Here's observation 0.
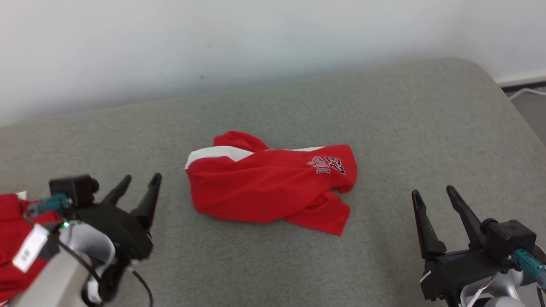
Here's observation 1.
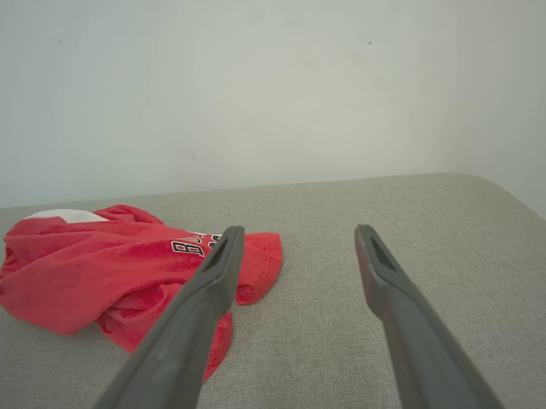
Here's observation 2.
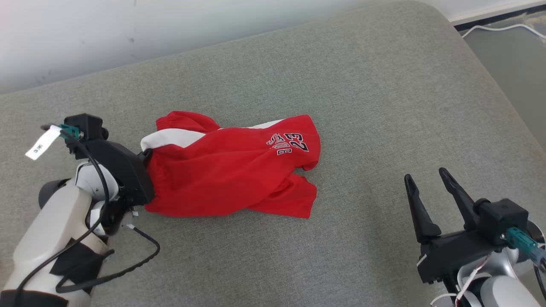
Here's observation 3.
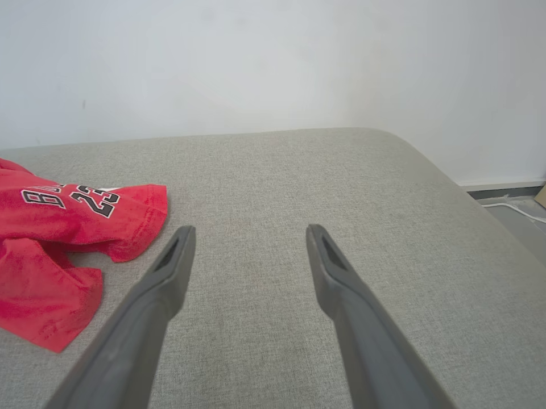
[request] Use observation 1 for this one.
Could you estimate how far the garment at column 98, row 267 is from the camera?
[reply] Approx. 22.4 cm
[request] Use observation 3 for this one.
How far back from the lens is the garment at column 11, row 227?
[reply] Approx. 16.6 cm
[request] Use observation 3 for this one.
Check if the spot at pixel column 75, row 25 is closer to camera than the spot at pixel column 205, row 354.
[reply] No
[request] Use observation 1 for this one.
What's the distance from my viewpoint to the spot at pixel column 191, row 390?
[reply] Approx. 6.8 cm
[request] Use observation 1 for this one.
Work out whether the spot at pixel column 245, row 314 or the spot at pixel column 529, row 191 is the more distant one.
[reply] The spot at pixel column 529, row 191
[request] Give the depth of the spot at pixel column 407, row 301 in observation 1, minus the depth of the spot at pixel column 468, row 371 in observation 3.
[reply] -12.1 cm
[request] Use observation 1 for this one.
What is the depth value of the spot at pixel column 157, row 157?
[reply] Approx. 63.4 cm
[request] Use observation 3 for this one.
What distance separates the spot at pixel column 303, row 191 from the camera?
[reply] Approx. 31.4 cm
